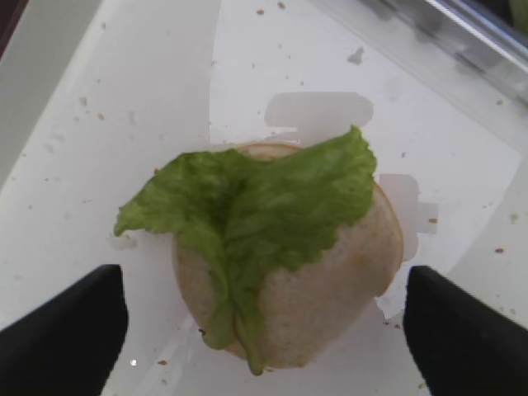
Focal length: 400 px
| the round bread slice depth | 15.8 cm |
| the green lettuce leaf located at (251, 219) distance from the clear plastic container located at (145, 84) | 7.4 cm |
